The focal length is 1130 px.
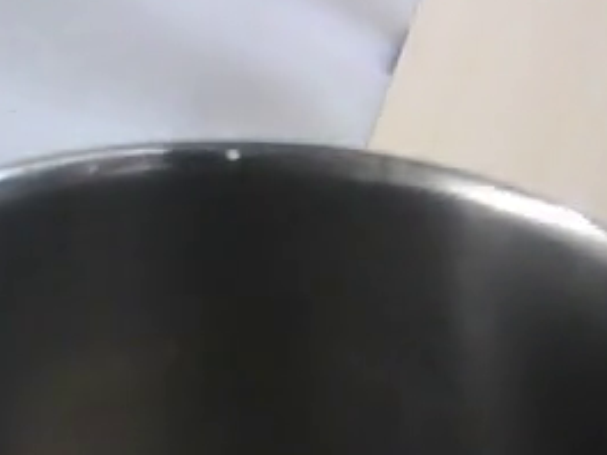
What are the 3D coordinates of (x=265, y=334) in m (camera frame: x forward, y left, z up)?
(0.124, 0.004, -0.012)

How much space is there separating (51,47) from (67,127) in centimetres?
4.0

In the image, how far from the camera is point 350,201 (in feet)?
0.39

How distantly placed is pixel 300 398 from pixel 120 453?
0.070 ft

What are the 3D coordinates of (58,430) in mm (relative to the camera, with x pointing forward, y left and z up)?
(123, 27, -22)

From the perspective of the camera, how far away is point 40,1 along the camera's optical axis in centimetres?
54.3

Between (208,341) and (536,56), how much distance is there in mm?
512

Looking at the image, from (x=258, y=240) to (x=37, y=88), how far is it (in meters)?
0.44

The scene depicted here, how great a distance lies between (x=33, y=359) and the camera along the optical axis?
121mm

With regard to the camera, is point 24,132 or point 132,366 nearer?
point 132,366

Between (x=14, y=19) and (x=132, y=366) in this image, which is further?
(x=14, y=19)

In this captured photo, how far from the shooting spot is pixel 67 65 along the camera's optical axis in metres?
0.55

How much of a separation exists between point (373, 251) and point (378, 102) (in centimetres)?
57.4

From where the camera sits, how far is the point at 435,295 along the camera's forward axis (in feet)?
0.38

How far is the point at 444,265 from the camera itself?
0.12 metres

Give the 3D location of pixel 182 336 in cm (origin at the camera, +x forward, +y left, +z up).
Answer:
(12.4, 1.3, -1.2)

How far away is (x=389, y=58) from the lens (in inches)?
27.40

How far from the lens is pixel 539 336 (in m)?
0.11

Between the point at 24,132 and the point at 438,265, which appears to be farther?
the point at 24,132

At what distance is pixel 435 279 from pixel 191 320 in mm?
27

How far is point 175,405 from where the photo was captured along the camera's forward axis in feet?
0.41
